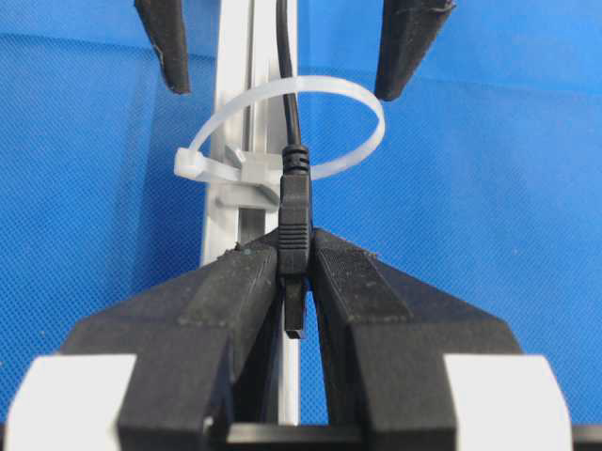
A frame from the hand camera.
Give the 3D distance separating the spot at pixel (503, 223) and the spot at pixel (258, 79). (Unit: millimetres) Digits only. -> 110
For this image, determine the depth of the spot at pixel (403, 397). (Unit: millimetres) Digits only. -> 63
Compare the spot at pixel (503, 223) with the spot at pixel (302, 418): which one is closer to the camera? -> spot at pixel (302, 418)
